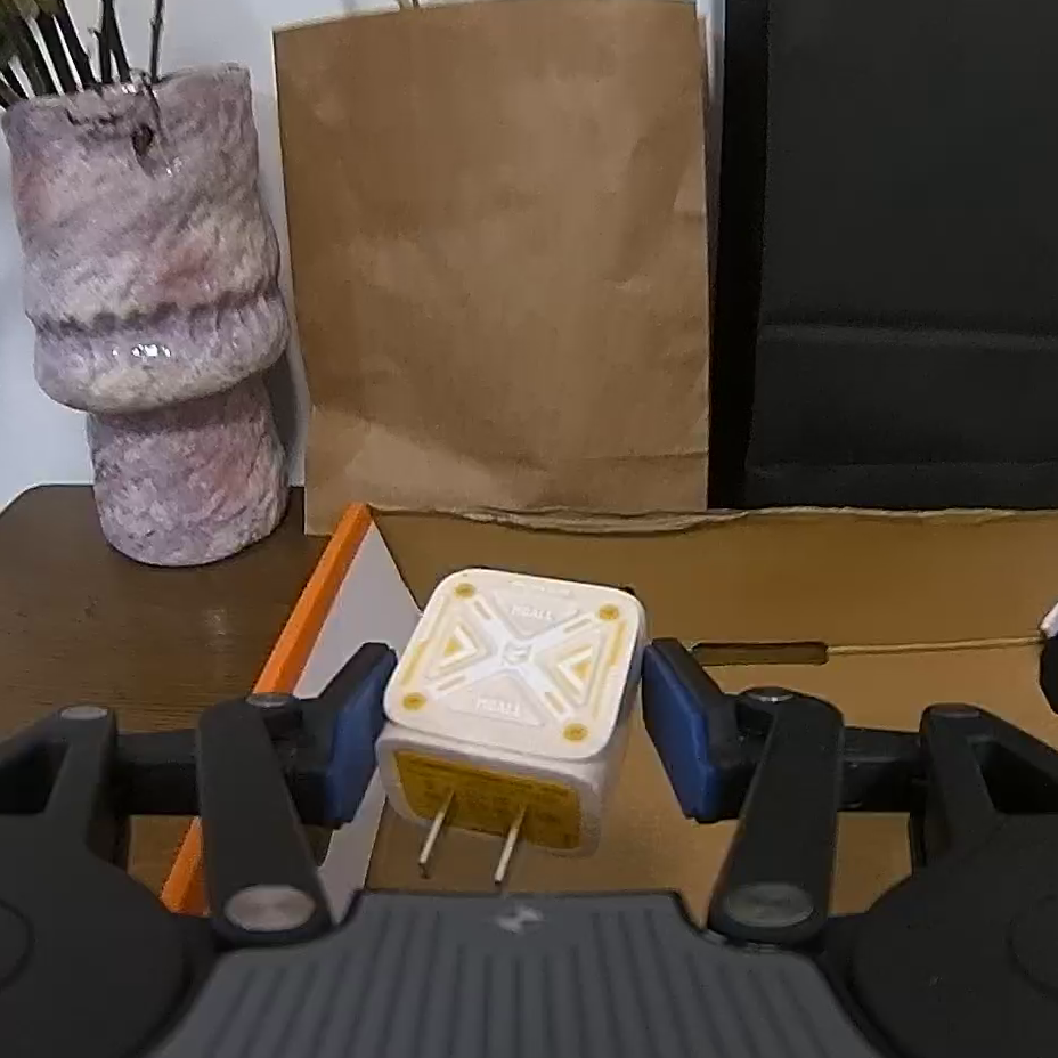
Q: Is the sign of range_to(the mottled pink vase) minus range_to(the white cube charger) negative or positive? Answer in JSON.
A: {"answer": "positive"}
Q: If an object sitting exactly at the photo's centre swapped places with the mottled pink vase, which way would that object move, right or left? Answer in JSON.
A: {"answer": "left"}
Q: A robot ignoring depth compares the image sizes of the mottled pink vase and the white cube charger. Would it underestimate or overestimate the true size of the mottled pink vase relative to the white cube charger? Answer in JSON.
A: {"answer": "underestimate"}
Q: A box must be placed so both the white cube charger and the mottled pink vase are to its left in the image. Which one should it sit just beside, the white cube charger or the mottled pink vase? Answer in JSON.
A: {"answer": "the white cube charger"}
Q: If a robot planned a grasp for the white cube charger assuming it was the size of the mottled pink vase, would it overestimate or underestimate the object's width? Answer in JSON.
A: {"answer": "overestimate"}
